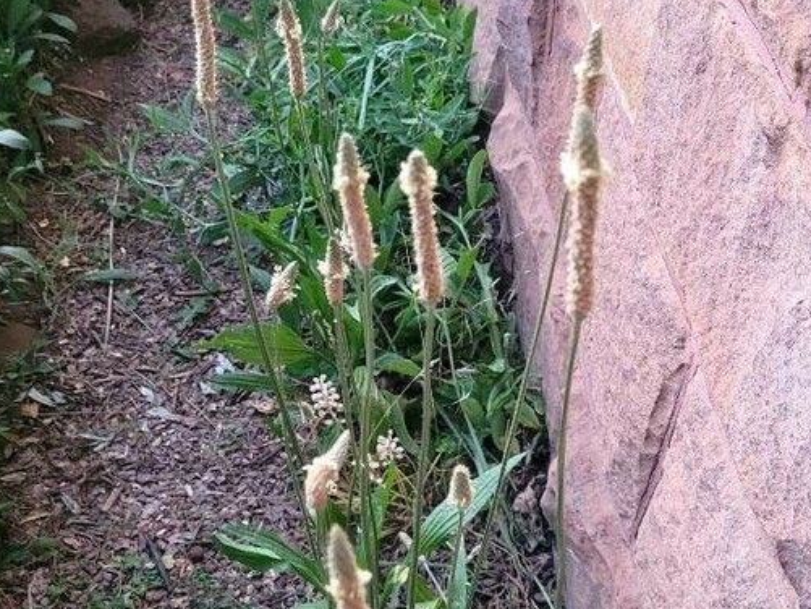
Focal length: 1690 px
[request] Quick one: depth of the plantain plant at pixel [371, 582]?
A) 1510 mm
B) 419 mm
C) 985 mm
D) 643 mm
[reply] C)
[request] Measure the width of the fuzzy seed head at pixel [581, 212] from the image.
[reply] 9 mm
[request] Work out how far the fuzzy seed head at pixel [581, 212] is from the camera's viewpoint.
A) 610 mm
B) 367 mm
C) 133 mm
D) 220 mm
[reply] A)
